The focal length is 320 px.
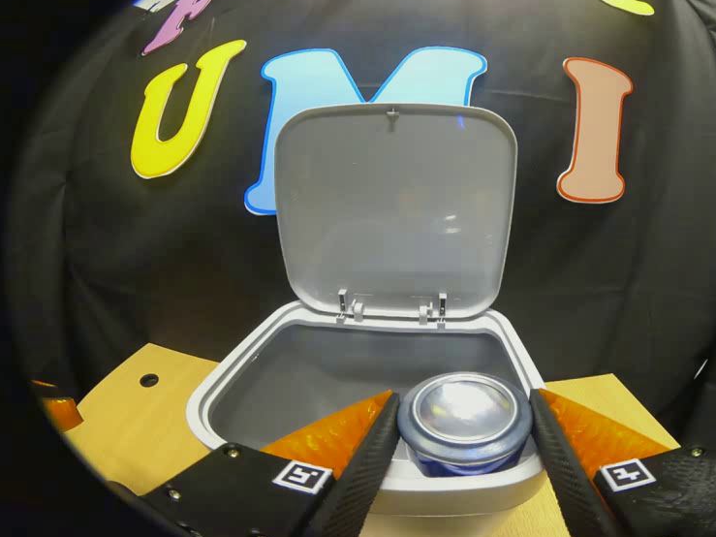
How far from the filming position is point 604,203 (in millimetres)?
371

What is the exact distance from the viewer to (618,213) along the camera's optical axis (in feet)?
1.210

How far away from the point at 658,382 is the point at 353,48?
37.91 inches

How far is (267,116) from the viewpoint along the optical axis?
410mm

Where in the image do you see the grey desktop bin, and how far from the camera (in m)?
[461,493], 0.093 m

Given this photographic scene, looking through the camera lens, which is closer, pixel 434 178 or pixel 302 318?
pixel 434 178

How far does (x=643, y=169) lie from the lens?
1.082 feet

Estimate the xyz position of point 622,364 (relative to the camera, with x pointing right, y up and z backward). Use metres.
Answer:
(0.524, -0.242, -0.438)

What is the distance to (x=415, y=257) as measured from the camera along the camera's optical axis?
0.239m

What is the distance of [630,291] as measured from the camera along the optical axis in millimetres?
400

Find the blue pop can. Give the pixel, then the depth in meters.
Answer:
(466,426), 0.104 meters

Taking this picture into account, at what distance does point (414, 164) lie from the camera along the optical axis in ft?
0.684

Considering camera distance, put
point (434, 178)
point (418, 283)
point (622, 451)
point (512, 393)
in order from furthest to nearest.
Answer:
1. point (418, 283)
2. point (434, 178)
3. point (512, 393)
4. point (622, 451)

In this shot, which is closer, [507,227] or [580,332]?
[507,227]

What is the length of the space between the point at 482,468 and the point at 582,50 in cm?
62.8

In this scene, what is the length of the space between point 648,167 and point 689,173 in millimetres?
102

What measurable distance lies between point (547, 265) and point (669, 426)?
0.632m

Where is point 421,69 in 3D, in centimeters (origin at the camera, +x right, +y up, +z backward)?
(6.2, 31.9, -34.9)

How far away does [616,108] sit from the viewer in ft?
1.015
